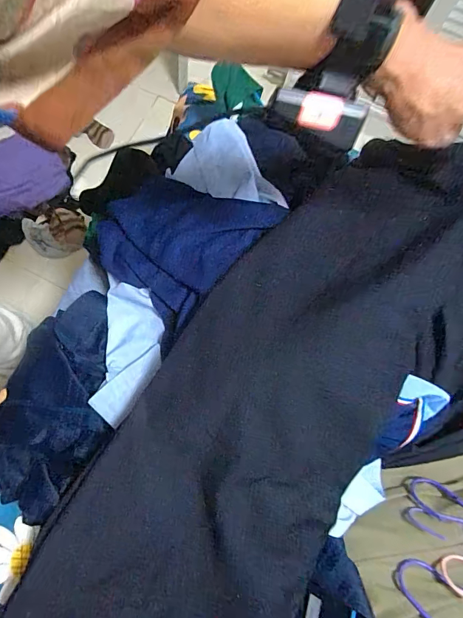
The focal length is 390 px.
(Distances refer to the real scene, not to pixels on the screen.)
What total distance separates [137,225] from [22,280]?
2.637ft

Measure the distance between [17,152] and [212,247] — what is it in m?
1.13

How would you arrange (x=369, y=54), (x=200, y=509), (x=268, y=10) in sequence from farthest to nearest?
(x=200, y=509), (x=369, y=54), (x=268, y=10)

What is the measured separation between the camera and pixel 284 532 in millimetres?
466

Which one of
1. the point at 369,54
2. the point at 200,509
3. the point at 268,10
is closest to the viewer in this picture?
the point at 268,10

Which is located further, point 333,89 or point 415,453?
point 415,453

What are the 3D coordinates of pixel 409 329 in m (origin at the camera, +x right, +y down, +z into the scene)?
(0.192, 0.028, 0.473)

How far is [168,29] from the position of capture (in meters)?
0.23

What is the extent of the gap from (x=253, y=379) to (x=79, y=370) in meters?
0.26

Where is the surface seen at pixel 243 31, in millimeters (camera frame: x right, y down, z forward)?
(2, -165, 253)

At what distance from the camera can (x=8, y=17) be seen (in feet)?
0.62

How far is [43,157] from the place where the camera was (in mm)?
1248

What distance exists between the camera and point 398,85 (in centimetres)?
30.6

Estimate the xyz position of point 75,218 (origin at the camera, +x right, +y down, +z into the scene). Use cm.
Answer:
(-51.6, -28.2, 120.0)

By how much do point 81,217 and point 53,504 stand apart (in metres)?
0.95

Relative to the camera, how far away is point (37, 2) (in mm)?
197

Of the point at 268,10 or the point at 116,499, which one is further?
the point at 116,499

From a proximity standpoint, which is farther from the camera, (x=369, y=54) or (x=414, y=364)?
(x=414, y=364)

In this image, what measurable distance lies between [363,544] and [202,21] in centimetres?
53.2

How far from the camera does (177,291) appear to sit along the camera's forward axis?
519mm

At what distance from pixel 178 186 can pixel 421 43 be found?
1.154 ft

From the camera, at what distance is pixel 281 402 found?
1.610 ft

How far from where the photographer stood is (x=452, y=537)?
467 millimetres
